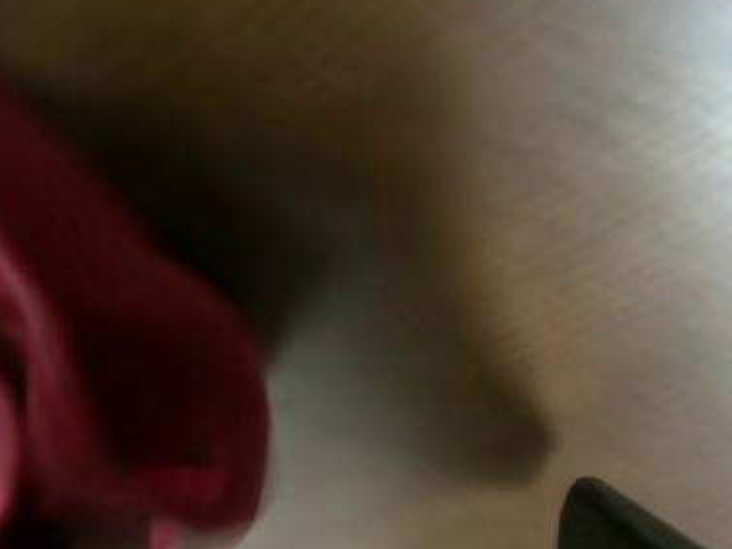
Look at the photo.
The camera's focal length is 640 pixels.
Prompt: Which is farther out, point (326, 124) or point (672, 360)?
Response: Point (672, 360) is further away.

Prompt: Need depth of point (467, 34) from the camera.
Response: I'd estimate 62 mm.

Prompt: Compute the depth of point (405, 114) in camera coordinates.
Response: About 67 mm from the camera.

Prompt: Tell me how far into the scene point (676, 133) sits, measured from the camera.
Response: The camera is 68 mm from point (676, 133).

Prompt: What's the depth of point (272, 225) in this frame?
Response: 75 mm.

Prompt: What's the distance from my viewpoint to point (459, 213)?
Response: The depth is 74 mm.

